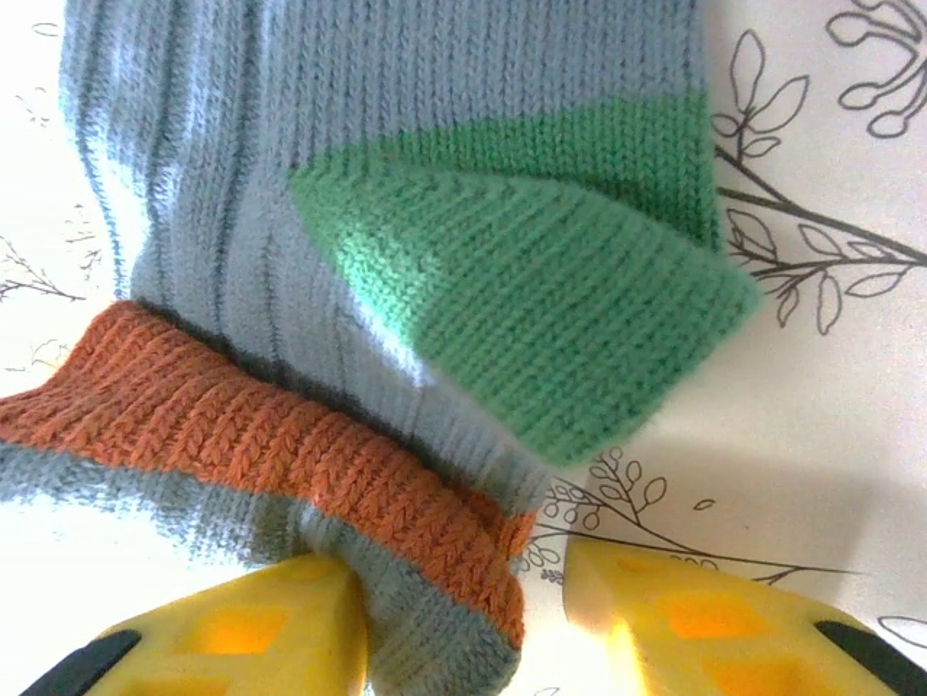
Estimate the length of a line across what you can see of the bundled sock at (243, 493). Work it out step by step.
True span: about 8.0 cm
Edge pixels: (41, 388), (521, 637)
Span in the image = sqrt((521 - 41)^2 + (637 - 388)^2) = 541 px
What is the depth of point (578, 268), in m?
0.060
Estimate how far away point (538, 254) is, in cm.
6.1
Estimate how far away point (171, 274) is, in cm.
8.7
